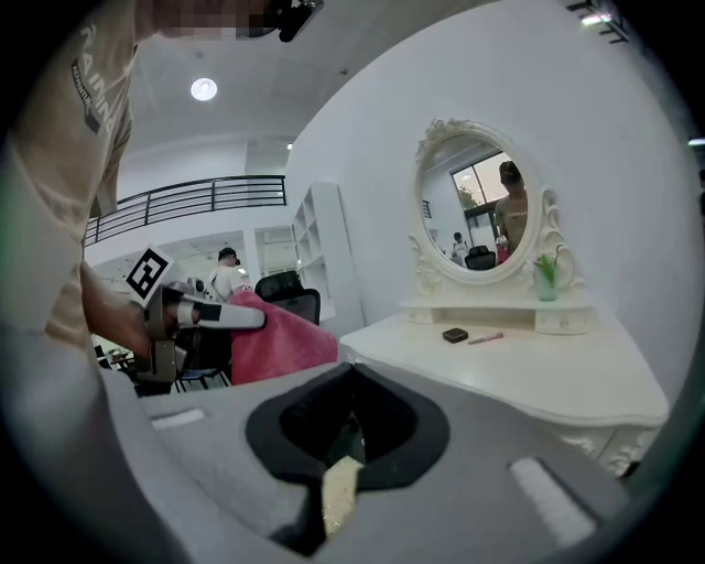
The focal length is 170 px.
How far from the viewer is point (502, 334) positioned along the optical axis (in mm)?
411

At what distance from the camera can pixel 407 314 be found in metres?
0.782

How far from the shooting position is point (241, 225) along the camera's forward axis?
9.113 ft

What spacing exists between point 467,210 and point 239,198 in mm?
3908

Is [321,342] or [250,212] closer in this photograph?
[321,342]

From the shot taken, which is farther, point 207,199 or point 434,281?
point 207,199

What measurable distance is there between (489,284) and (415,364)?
0.433 meters

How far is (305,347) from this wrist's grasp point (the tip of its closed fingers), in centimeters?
12.8

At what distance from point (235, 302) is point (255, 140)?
193.05 inches

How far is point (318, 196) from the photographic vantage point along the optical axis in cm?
137.0

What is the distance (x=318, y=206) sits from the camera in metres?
1.364

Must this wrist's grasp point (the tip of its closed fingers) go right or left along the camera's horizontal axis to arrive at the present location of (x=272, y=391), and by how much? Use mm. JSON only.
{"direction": "left", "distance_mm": 30}

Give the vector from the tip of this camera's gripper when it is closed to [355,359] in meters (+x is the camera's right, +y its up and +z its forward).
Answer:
(0.010, -0.289, 0.573)

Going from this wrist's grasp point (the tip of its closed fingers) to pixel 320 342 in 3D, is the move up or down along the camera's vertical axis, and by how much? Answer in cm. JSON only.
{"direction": "down", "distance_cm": 3.6}

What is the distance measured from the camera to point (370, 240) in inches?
47.09

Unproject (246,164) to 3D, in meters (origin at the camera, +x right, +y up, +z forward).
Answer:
(-2.546, 2.739, 3.014)

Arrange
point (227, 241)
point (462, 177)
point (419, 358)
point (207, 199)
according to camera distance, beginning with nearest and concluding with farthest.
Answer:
point (419, 358), point (462, 177), point (207, 199), point (227, 241)

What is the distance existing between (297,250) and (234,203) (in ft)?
7.489

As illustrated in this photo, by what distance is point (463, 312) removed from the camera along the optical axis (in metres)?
0.582

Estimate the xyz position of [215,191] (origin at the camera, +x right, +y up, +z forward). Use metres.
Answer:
(-2.873, 1.859, 2.576)

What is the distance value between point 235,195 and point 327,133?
2609 millimetres

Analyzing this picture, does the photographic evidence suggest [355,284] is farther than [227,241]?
No

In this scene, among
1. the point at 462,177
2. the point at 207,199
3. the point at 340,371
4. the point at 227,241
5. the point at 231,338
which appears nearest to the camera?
the point at 340,371

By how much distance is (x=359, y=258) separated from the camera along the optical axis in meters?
1.364

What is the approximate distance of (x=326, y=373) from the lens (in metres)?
0.093

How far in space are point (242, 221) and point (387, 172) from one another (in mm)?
3081

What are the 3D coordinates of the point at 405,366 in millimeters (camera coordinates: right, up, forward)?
(152, -252, 446)
